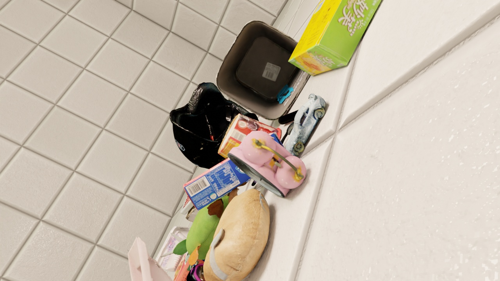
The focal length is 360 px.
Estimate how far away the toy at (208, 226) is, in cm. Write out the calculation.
Endpoints: (237, 188), (189, 261)
Real size ≈ 19.8 cm
Size in the image = √((237 − 189)² + (261 − 188)²) = 87 px
Depth = focal length × real size / size in the image = 360 × 19.8 / 87 = 81.9 cm
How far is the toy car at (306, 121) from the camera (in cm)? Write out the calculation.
Endpoints: (321, 96), (289, 151)
Real size ≈ 11.4 cm
Size in the image = √((321 − 289)² + (151 − 96)²) = 64 px
Depth = focal length × real size / size in the image = 360 × 11.4 / 64 = 64.1 cm
